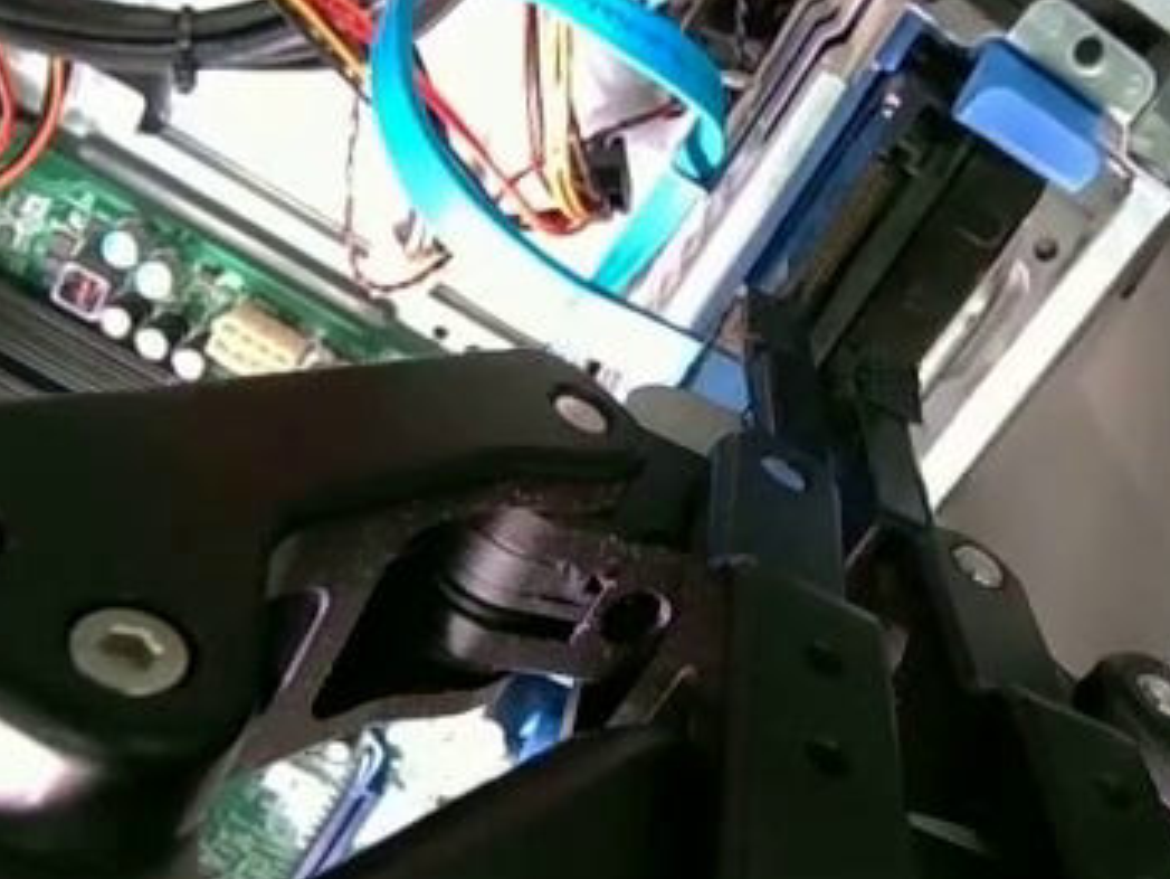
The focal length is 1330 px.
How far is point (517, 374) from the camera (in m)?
0.112
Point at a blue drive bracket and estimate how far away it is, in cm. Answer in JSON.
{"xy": [1014, 105], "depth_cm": 14.5}
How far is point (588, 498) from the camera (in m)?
0.109
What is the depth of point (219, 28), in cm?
24.4
